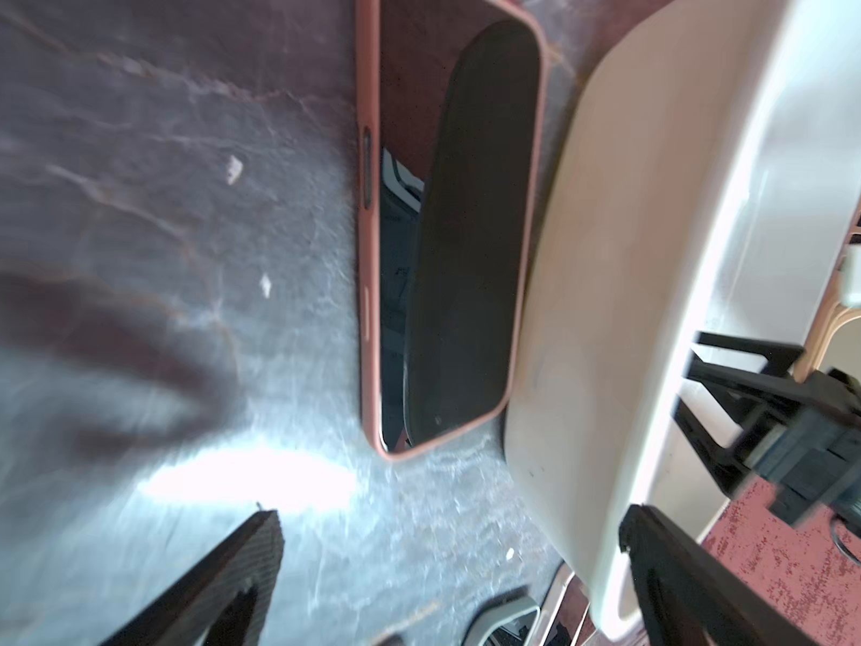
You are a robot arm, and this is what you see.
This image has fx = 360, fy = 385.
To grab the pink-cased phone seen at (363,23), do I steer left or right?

Left

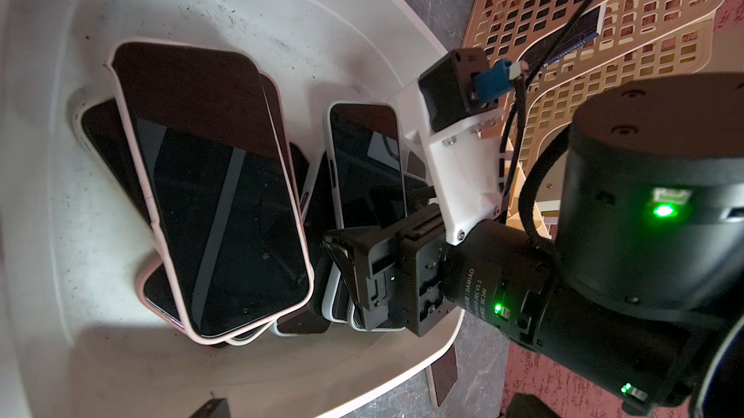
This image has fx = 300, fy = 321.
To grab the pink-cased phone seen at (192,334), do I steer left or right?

Left

